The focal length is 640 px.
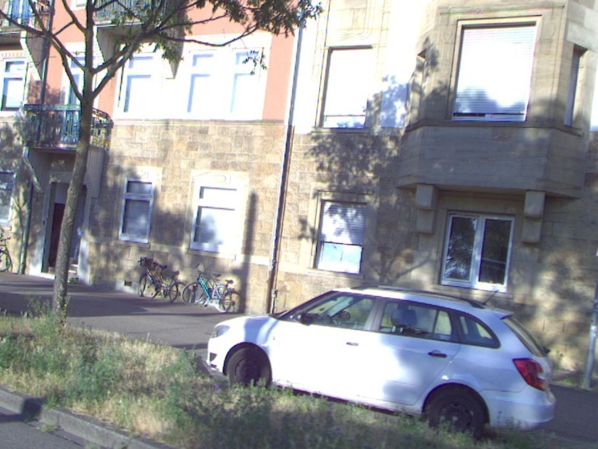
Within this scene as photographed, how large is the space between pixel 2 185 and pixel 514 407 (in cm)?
1900

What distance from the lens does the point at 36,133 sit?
20.3 meters

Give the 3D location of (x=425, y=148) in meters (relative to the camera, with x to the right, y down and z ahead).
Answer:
(2.80, -1.61, 15.00)

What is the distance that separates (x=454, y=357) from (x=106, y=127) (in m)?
15.2

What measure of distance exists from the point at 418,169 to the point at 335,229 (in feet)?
9.37

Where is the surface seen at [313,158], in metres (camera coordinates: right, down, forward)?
(0.32, -1.64, 17.01)

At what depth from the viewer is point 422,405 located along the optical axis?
7073mm

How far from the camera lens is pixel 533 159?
560 inches

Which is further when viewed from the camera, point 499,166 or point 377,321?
point 499,166

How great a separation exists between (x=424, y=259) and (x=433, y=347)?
28.9 ft

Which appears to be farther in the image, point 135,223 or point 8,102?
point 8,102

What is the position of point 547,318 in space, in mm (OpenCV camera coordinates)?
(5396, 2004, 14753)

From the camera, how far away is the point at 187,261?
59.2 feet

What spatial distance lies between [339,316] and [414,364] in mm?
982

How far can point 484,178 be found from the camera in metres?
14.5

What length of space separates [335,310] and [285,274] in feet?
26.5

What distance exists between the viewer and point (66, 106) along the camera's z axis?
20121 mm

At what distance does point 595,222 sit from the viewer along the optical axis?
47.9 ft

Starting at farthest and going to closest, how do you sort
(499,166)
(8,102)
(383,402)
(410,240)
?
(8,102) > (410,240) > (499,166) > (383,402)

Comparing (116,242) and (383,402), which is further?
(116,242)

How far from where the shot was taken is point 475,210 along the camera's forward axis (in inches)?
610

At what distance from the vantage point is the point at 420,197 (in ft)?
49.4

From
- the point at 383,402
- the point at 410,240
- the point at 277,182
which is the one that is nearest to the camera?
the point at 383,402
